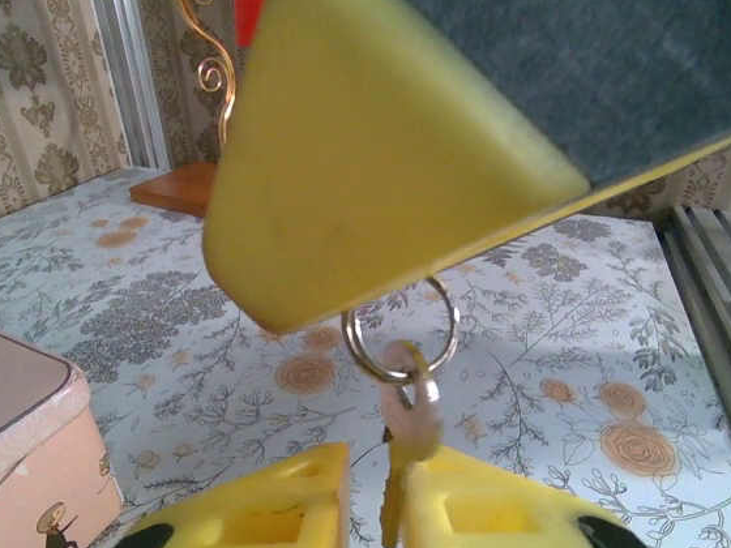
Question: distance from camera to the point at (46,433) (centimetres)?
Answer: 19.6 centimeters

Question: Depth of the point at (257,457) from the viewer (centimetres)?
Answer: 27.8 centimeters

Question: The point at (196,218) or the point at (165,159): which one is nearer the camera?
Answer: the point at (196,218)

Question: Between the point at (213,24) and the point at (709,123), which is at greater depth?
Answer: the point at (213,24)

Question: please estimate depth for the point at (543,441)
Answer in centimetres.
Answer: 28.5 centimeters

